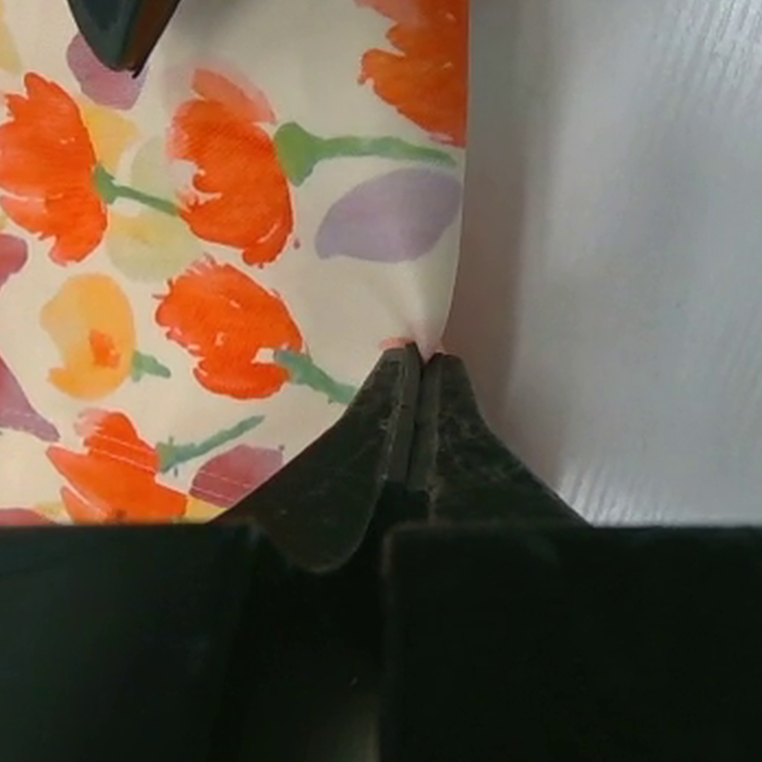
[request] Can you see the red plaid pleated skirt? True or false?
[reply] False
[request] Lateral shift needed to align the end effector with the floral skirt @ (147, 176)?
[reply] 59 millimetres to the left
